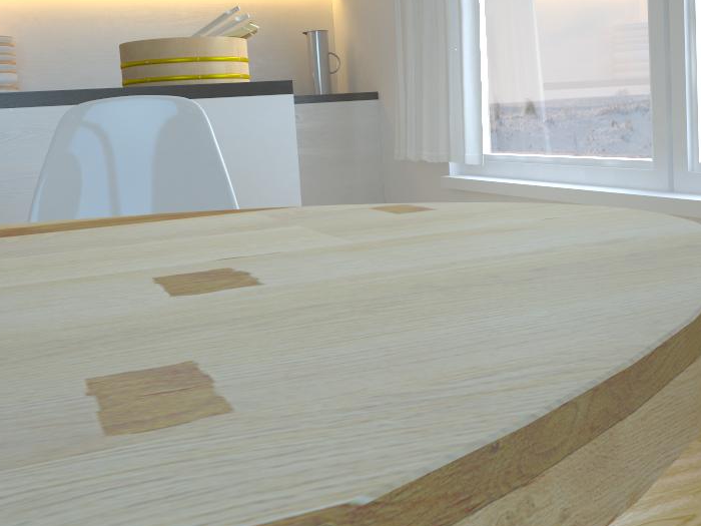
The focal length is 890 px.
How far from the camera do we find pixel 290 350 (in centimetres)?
45

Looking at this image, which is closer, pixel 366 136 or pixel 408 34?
pixel 408 34

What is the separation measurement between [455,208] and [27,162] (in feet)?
5.29

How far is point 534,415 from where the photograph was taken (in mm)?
335

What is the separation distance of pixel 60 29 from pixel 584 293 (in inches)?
176

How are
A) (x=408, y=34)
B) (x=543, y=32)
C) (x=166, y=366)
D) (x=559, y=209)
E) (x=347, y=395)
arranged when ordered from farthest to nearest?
(x=408, y=34) → (x=543, y=32) → (x=559, y=209) → (x=166, y=366) → (x=347, y=395)

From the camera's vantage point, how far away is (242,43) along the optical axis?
2.63 metres

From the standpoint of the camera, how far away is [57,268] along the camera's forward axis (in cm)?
78

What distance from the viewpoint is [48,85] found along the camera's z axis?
4537 mm

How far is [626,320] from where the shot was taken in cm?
46

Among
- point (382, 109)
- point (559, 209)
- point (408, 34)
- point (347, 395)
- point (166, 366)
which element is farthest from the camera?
point (382, 109)

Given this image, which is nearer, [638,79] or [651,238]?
[651,238]

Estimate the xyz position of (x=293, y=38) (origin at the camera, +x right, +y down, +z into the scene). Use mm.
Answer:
(-319, -1263, 4953)

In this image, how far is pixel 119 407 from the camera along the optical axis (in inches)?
15.1

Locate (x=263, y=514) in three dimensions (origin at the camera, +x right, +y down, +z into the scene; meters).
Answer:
(-0.03, 0.07, 0.27)

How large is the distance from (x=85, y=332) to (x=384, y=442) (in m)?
0.27

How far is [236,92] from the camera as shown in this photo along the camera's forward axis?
2480 millimetres

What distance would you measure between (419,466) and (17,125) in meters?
2.22

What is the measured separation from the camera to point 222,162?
162cm

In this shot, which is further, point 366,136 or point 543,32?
point 366,136

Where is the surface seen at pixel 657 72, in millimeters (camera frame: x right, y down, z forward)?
(947, -586, 2659)

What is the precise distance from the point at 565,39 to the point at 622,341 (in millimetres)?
2909

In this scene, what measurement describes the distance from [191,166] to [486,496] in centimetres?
138
